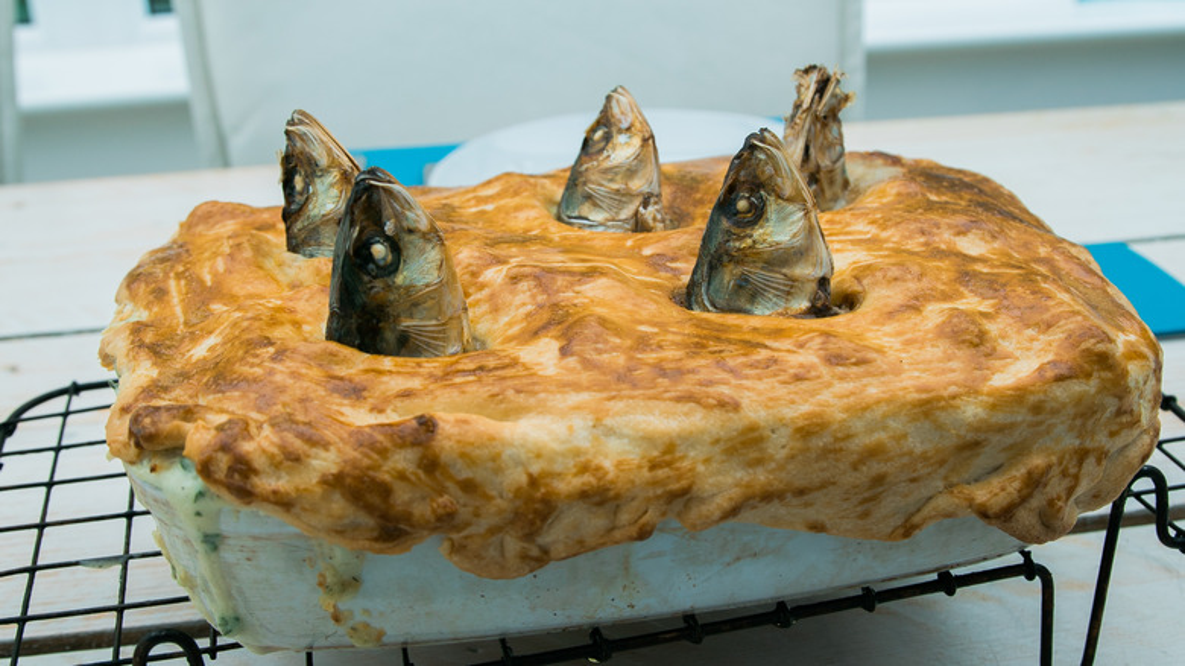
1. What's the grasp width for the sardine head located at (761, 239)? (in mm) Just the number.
35
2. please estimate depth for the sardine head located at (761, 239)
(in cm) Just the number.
52.3
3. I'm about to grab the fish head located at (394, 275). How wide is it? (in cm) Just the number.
3.4
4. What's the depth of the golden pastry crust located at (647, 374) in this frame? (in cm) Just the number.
47.5
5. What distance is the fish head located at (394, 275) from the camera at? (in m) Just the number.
0.498
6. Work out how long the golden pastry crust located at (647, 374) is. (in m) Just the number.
0.272
